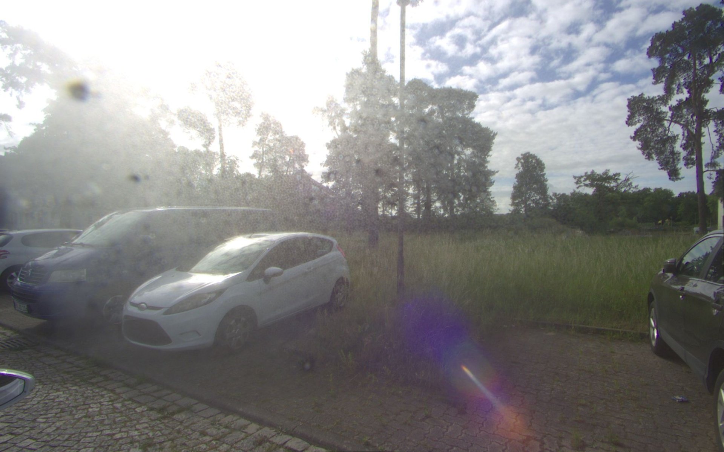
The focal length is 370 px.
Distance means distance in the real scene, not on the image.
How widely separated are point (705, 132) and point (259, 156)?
198 feet

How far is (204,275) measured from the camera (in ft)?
16.2

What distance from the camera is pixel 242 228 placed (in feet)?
26.4

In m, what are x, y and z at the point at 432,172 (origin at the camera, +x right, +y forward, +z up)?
(9.95, 52.45, 8.22)

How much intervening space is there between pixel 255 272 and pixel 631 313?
5.81 metres

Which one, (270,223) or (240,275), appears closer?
(240,275)

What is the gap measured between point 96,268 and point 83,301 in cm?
48

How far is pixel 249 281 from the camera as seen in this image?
497 centimetres

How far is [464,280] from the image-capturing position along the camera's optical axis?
5207 mm

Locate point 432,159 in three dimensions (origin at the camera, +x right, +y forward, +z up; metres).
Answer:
(10.55, 55.47, 10.58)

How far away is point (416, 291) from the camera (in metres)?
5.01

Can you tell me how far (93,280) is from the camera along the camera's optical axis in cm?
550

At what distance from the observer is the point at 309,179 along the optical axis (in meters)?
62.1

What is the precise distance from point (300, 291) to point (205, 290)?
1.59 metres

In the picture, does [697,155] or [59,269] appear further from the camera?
[697,155]

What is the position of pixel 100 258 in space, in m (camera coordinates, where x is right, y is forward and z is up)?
(-3.97, 5.60, -0.38)

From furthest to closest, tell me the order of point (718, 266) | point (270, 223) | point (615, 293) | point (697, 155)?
point (697, 155), point (270, 223), point (615, 293), point (718, 266)

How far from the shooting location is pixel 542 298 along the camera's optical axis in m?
6.65

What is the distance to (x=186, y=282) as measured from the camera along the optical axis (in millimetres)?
4771

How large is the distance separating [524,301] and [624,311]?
1.48 metres

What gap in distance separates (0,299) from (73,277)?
4.39m

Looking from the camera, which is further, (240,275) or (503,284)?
(503,284)

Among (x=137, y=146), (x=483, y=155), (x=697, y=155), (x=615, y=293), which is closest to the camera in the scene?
(x=615, y=293)
